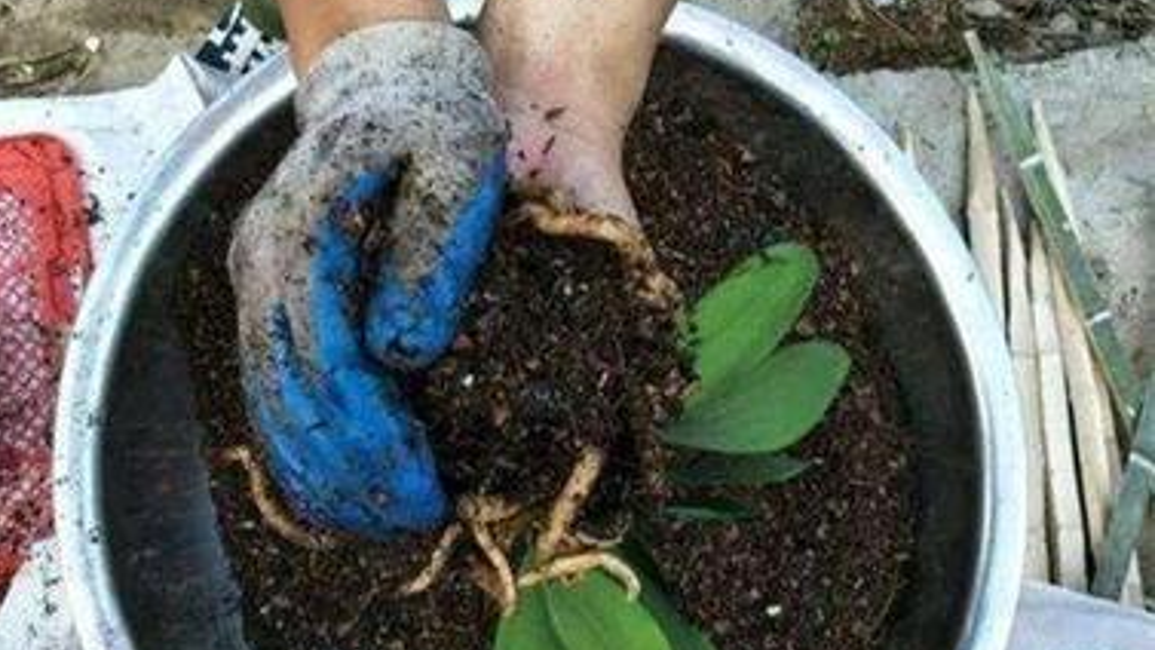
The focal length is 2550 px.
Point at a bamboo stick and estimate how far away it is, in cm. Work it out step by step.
Location: (1083, 387)
Opposite edges: (1040, 105), (1125, 602)
Apparent size = √((1125 − 1040)² + (602 − 105)²) = 504 px
True size ≈ 25.8 cm
Depth = focal length × true size ÷ apparent size = 2550 × 25.8 ÷ 504 = 130.5 cm
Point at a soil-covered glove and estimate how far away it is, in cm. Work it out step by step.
Location: (353, 311)
Opposite edges: (323, 519), (408, 22)
Apparent size = √((408 − 323)² + (519 − 22)²) = 504 px
True size ≈ 18.6 cm
Depth = focal length × true size ÷ apparent size = 2550 × 18.6 ÷ 504 = 94.1 cm
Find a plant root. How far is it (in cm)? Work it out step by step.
Location: (611, 237)
Opposite edges: (534, 200), (681, 295)
Apparent size = √((681 − 534)² + (295 − 200)²) = 175 px
True size ≈ 6.6 cm
Depth = focal length × true size ÷ apparent size = 2550 × 6.6 ÷ 175 = 96.2 cm
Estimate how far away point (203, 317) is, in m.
1.143
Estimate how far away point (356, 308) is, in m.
0.944
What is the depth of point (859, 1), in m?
1.416
